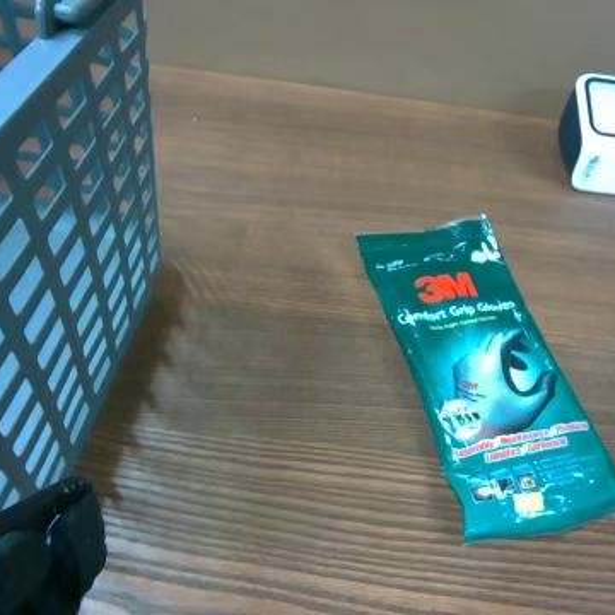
Left or right of the claw is the teal pack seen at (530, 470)? Reply in plain English. For alignment with the teal pack, the direction of travel is right.
How far does the arm still need to advance before the fingertips are even with the teal pack? Reply in plain English. Projected onto the approach axis, the distance from the fingertips to the teal pack comes to 23.2 cm.
